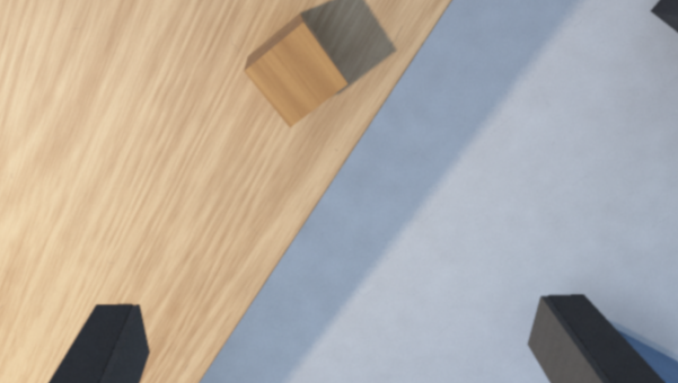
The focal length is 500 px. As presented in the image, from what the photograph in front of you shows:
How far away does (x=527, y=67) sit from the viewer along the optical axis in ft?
4.436

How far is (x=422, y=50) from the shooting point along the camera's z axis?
1301 millimetres

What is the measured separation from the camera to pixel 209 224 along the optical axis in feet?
1.472

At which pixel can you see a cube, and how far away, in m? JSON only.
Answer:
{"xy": [295, 71], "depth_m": 0.349}

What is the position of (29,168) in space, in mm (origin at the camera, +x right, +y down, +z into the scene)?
(-261, -20, 407)

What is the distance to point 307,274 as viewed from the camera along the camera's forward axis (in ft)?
5.108

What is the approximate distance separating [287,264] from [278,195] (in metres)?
1.116

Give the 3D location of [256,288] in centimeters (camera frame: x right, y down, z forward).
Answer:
(-8.1, 9.6, 48.5)

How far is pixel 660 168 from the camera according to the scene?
152.9cm

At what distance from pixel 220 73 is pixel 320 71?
0.298ft

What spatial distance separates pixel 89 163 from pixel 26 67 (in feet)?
0.284

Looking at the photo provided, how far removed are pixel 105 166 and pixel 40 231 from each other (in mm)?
94

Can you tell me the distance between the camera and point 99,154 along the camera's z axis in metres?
0.409

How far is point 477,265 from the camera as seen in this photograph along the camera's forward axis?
1611mm

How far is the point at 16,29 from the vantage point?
0.361 metres
